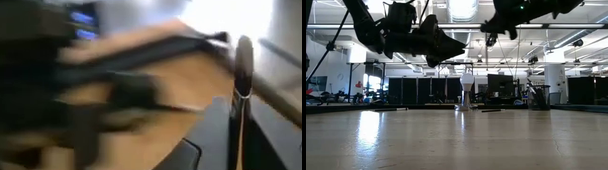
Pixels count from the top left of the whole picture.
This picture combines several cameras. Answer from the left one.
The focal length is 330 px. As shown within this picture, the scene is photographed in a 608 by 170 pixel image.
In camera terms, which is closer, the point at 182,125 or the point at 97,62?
the point at 182,125

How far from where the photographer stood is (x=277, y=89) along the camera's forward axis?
522 millimetres

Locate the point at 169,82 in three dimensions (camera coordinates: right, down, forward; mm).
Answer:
(35, -5, 610)

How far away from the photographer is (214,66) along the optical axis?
633mm

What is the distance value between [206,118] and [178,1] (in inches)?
126.35

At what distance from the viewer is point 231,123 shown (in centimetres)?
8.5

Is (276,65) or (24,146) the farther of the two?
(276,65)

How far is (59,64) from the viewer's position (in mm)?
249

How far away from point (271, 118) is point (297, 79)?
204.5cm

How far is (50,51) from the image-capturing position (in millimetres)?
234

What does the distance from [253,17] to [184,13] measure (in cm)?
61.7

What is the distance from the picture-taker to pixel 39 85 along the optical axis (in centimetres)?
24.6

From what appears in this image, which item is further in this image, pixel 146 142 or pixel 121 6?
pixel 121 6

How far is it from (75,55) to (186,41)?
0.23 metres

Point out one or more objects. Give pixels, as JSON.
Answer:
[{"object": "slim makeup brush", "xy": [241, 84]}]

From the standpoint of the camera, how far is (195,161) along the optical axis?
0.06 meters

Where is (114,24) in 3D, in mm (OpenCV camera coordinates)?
(-301, -519, 2891)

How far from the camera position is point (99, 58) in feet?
2.26
